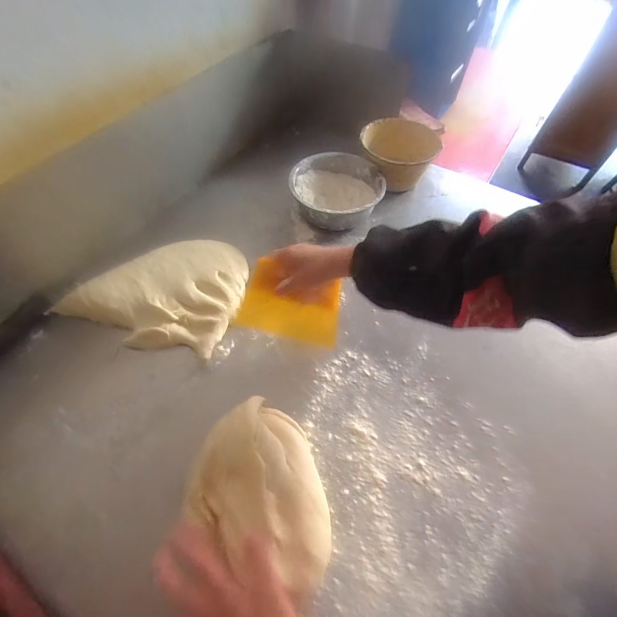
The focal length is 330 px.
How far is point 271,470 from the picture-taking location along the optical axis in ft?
1.18

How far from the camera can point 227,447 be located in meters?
0.37

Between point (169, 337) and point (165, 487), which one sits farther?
point (169, 337)

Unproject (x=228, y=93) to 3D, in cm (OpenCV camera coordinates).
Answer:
(-17.3, -46.6, 72.0)

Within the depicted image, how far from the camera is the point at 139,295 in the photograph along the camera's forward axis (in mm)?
541

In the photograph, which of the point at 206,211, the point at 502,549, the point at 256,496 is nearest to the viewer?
the point at 256,496

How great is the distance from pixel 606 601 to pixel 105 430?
2.090ft

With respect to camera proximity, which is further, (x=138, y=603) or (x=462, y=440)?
(x=462, y=440)

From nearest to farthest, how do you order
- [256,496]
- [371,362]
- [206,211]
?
[256,496], [371,362], [206,211]

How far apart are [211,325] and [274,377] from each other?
13.2 centimetres

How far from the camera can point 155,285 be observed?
0.56 metres

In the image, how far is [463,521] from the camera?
1.332 feet

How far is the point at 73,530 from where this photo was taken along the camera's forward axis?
394 mm

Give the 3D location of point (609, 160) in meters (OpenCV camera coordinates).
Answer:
(1.862, -0.913, 2.058)

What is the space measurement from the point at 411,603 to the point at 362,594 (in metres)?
0.05

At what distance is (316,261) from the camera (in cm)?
44.2

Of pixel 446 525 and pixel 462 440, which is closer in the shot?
pixel 446 525

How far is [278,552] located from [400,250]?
338mm

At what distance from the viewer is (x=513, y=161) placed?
2.18 metres

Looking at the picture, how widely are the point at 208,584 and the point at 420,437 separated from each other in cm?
30.4

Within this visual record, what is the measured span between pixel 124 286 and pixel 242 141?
0.47 metres

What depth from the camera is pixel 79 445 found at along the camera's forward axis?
448 mm

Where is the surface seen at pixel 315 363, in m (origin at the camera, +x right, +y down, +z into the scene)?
(0.011, 0.086, 0.520)
